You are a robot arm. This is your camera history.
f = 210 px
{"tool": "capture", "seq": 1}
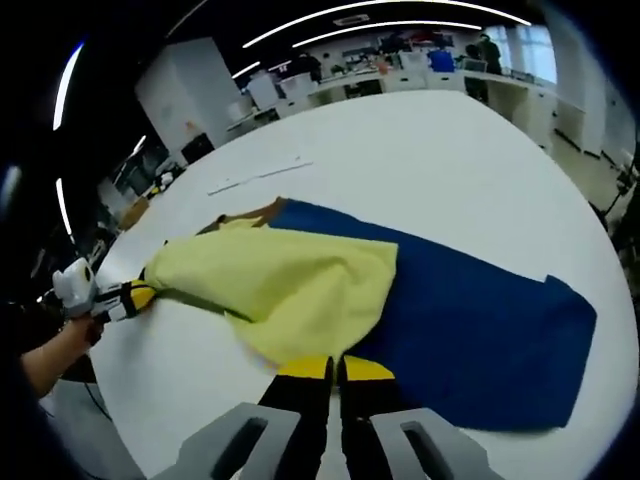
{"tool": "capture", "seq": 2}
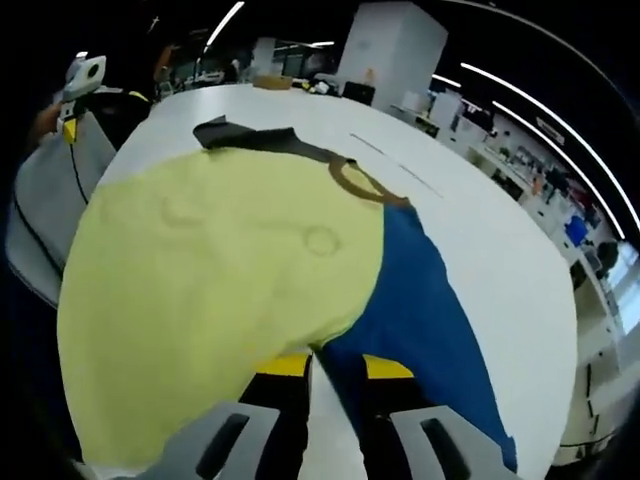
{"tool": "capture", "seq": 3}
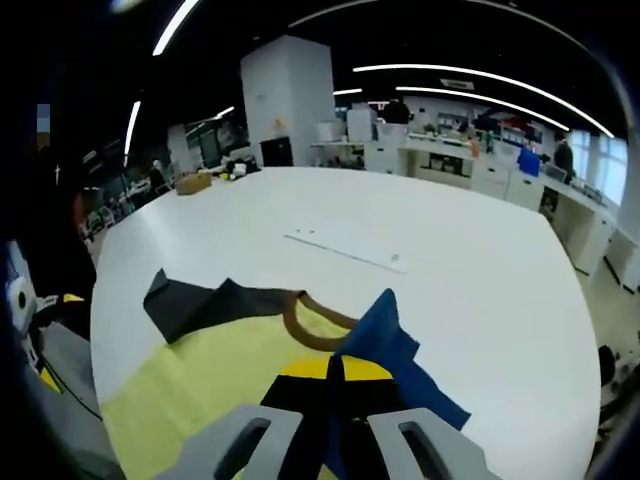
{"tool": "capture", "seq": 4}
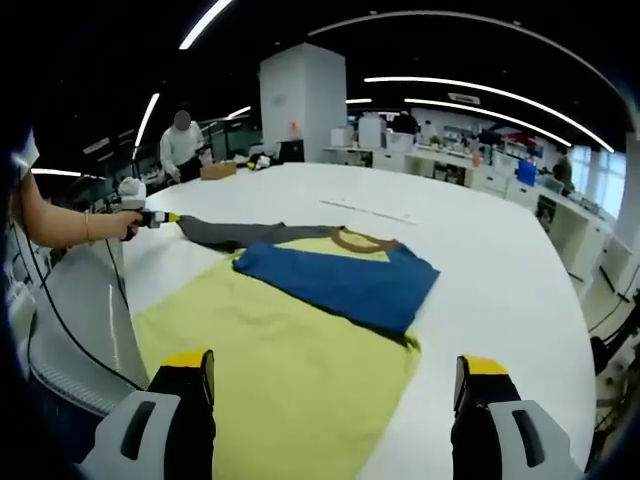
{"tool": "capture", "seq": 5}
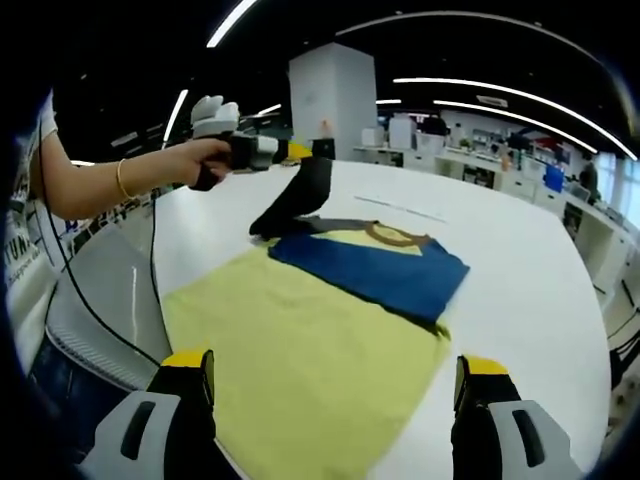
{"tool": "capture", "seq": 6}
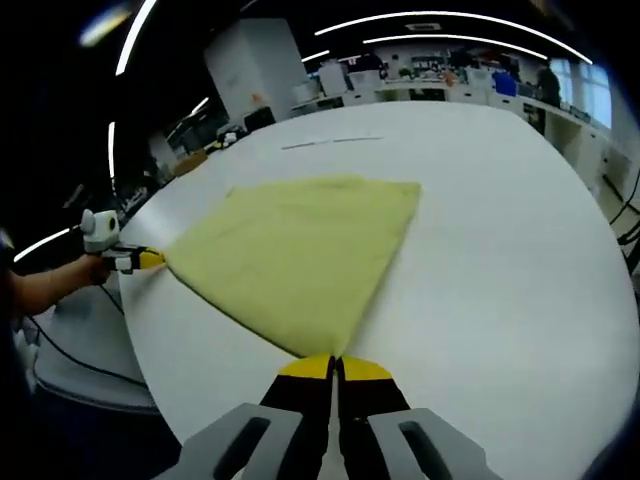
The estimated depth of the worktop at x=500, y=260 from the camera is 4.9 inches.
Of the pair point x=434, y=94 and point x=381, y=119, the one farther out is point x=434, y=94.
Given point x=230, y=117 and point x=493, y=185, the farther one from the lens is point x=230, y=117.
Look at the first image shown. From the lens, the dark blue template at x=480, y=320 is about 4.5 inches away.
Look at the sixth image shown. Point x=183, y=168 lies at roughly 42.9 inches from the camera.
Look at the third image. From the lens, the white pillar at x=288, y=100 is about 85.6 inches away.
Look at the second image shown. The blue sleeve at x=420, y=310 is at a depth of 6.3 inches.
